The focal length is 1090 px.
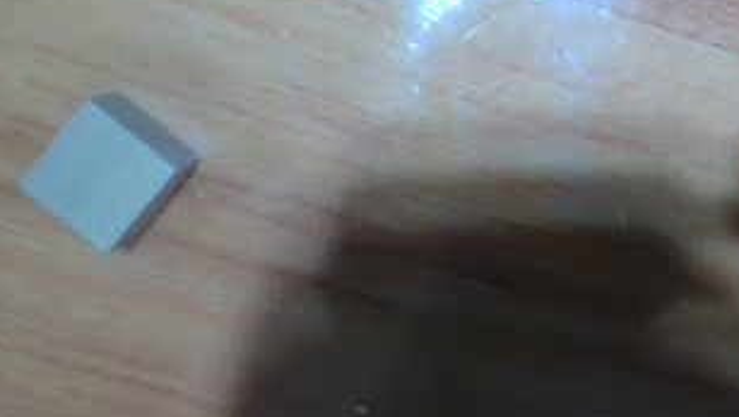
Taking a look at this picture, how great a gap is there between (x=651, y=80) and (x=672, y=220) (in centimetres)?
4.0

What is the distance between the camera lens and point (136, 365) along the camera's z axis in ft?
1.07

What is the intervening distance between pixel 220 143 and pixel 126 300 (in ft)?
0.18

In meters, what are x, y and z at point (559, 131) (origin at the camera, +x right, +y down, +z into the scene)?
(0.054, -0.022, 0.307)

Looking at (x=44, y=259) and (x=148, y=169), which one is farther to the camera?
(x=44, y=259)

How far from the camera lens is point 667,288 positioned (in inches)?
12.24

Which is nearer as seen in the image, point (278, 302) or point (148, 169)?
point (148, 169)

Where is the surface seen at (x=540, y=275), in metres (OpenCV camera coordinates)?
(0.050, 0.020, 0.313)

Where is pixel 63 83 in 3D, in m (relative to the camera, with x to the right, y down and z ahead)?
(-0.086, -0.035, 0.316)

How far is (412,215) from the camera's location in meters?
0.31

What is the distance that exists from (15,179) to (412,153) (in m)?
0.11

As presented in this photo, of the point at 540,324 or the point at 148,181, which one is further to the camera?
the point at 540,324

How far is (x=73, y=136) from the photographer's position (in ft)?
0.94

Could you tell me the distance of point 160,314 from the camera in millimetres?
323

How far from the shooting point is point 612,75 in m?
0.30

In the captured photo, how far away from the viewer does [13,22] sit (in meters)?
0.31

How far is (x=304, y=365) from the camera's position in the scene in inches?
12.68

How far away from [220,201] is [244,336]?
1.59 inches

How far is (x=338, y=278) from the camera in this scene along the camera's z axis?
1.042 ft

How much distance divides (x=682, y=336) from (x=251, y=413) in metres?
0.13

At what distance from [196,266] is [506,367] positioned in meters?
0.10
